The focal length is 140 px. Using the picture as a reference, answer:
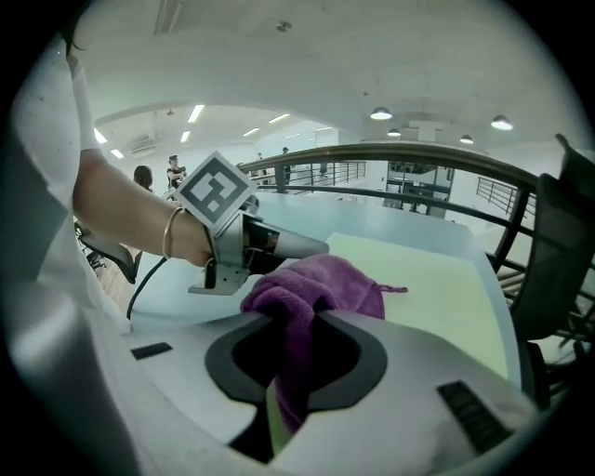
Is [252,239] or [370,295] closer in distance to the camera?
[370,295]

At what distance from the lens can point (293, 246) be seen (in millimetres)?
167

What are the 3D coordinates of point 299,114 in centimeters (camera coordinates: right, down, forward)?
(1.2, -302.5, 290.2)

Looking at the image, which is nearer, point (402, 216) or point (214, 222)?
point (214, 222)

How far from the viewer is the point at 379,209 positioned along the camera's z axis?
1.673 feet

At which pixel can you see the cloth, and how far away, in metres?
(316,284), 0.098 metres

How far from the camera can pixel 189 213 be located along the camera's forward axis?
0.439ft

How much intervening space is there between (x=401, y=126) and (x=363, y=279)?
6524mm

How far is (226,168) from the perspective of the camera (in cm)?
12.7

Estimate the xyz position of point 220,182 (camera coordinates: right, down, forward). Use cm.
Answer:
(-7.8, -5.2, 12.5)

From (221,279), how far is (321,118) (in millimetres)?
4641

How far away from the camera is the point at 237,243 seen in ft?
0.438

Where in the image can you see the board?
(447, 278)

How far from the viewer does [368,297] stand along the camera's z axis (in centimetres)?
12.5

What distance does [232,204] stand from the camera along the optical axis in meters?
0.127

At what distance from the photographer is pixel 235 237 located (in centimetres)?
13.3

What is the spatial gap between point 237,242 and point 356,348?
129 mm

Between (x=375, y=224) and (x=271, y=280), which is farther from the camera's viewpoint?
(x=375, y=224)
